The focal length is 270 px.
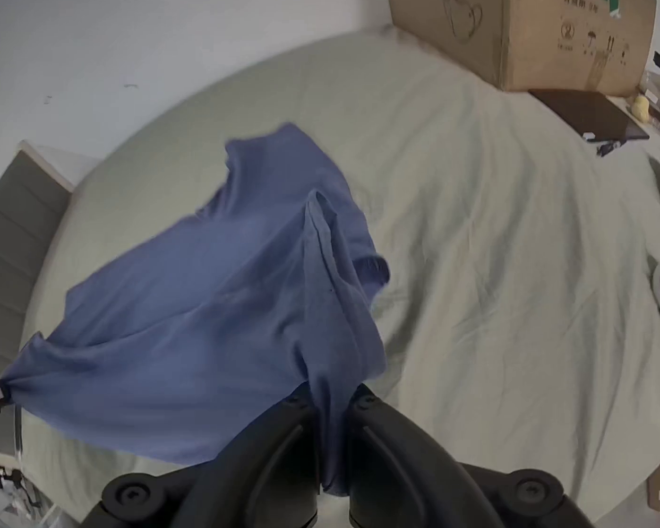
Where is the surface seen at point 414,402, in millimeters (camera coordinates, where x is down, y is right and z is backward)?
(113, 70, -195)

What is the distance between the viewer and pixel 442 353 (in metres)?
0.208

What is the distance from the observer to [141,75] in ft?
2.080

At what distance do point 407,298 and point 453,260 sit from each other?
59 mm

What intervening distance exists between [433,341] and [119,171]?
0.918 m

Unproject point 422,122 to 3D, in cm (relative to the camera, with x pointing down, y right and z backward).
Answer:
(-21.0, 13.6, -34.9)

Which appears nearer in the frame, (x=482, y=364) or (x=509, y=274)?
(x=482, y=364)

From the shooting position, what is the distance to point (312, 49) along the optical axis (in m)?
0.646

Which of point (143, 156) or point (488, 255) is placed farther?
point (143, 156)

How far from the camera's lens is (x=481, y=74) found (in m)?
0.395

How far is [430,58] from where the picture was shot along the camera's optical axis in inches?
18.29

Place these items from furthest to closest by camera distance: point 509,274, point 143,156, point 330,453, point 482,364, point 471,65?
point 143,156 → point 471,65 → point 509,274 → point 482,364 → point 330,453

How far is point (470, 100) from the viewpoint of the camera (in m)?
0.357

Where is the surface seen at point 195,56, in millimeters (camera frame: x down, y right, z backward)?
(-698, -448, -654)

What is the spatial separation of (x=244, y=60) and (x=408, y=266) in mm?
911

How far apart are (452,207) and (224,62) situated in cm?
90.4

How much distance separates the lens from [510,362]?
0.187m

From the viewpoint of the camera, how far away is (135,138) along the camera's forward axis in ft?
2.442

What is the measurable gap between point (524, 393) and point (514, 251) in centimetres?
13.7

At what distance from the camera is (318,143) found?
1.234 feet

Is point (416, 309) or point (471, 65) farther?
point (471, 65)

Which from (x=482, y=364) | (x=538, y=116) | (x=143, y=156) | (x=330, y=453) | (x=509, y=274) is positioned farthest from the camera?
(x=143, y=156)

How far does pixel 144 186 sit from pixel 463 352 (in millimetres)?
653
